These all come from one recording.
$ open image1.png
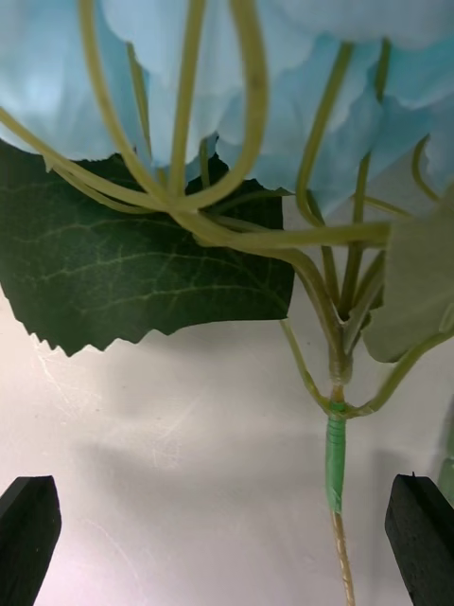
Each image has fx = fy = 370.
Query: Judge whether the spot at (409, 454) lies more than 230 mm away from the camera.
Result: no
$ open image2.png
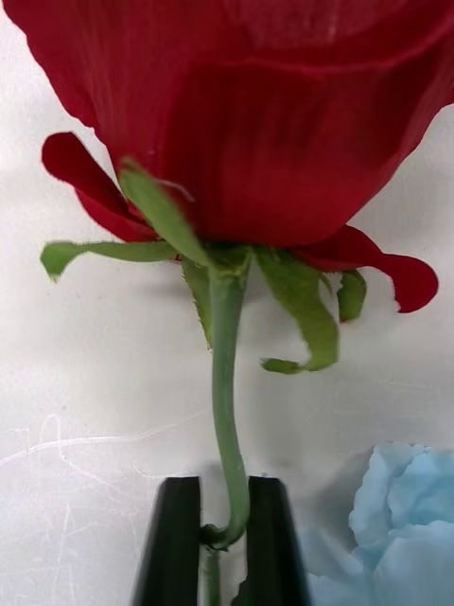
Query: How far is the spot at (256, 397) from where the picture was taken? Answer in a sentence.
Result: The depth of the spot at (256, 397) is 116 mm.
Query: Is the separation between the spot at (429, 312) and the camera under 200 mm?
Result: yes
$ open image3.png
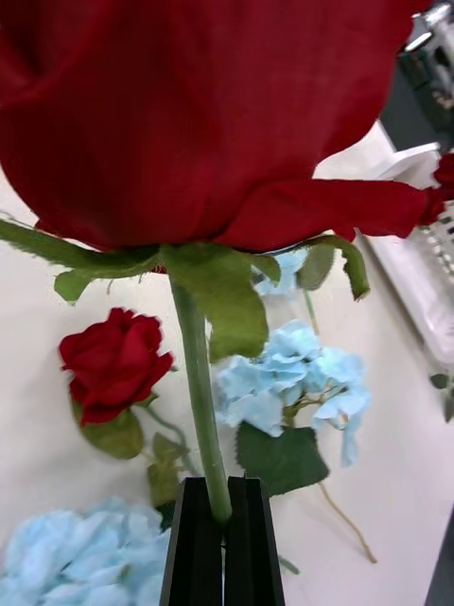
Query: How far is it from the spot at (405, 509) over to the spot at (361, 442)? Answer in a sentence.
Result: The straight-line distance between the spot at (405, 509) and the spot at (361, 442) is 116 mm.
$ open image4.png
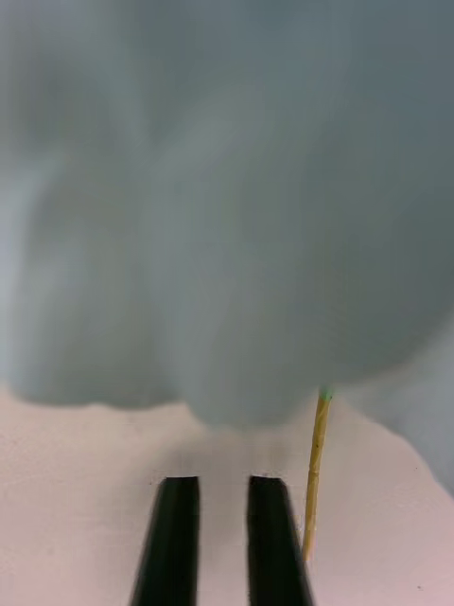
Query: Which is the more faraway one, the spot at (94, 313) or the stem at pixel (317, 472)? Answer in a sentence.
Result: Out of the spot at (94, 313) and the stem at pixel (317, 472), the one further from the camera is the stem at pixel (317, 472).
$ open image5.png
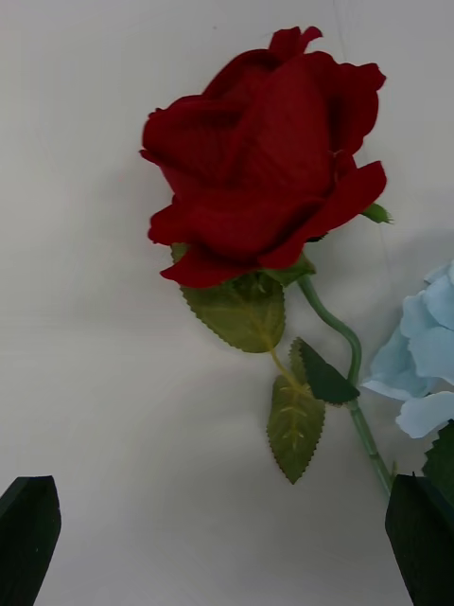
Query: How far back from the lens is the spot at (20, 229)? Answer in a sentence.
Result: The camera is separated from the spot at (20, 229) by 162 mm.
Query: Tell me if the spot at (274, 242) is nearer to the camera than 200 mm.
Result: yes
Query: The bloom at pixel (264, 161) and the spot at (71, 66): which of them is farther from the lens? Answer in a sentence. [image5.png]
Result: Depth comparison of the bloom at pixel (264, 161) and the spot at (71, 66): the farther is the spot at (71, 66).
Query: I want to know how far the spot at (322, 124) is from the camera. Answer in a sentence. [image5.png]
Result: Looking through the camera, the spot at (322, 124) is about 105 mm away.
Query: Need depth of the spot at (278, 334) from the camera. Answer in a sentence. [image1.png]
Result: From where the picture was taken, the spot at (278, 334) is about 111 mm away.
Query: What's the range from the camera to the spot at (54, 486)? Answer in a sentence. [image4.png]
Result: From the lens, the spot at (54, 486) is about 112 mm away.
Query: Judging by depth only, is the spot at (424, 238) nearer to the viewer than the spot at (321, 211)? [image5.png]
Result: no
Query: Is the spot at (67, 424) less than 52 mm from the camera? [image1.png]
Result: no
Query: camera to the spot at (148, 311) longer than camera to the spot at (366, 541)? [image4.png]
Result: no
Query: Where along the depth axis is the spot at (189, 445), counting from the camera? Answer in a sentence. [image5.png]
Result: The estimated depth of the spot at (189, 445) from the camera is 184 mm.
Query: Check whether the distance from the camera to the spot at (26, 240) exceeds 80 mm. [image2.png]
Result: yes
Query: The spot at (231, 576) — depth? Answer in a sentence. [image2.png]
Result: Seen from the camera, the spot at (231, 576) lies at a depth of 120 mm.
